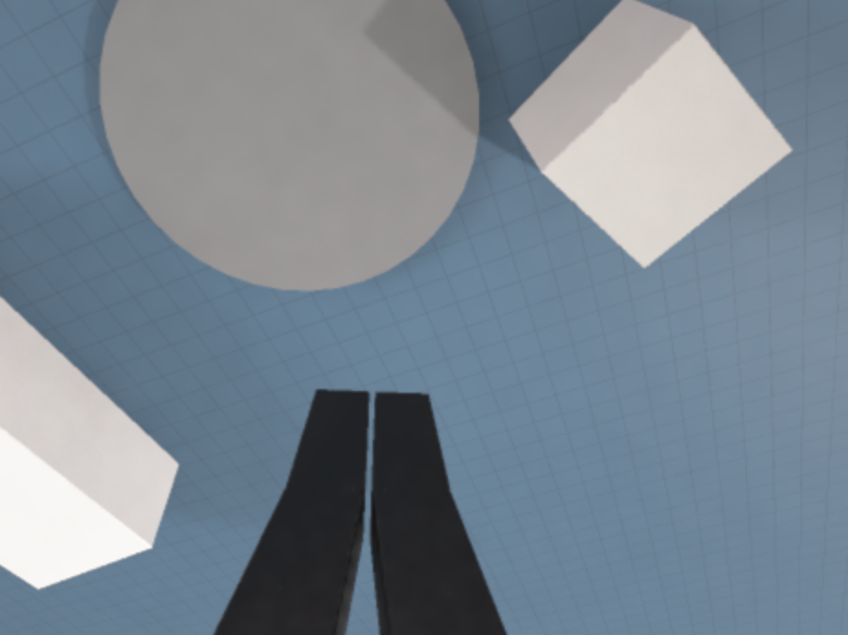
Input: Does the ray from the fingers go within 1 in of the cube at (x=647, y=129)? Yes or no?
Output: No
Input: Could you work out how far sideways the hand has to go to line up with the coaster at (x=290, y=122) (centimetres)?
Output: left 2.4
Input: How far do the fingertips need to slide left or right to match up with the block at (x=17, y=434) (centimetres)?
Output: left 11.1
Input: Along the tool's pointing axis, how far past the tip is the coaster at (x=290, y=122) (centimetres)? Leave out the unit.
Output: 9.4
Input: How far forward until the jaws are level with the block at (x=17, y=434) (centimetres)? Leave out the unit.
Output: 5.8
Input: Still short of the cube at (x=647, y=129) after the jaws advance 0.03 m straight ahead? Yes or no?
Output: Yes
